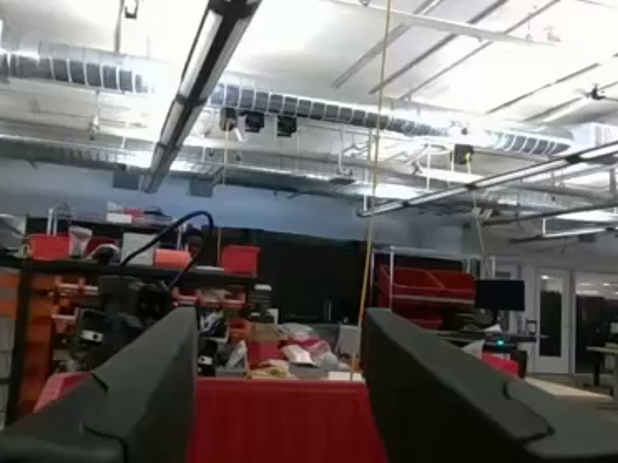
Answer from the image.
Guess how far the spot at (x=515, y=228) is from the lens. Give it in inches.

232.5in

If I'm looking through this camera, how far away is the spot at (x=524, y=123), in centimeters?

451.0cm

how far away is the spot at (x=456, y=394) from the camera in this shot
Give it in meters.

0.073m

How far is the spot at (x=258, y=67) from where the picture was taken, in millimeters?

3811mm

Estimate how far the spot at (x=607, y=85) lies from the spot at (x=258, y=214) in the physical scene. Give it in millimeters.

2947mm

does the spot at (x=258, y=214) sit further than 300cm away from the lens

yes

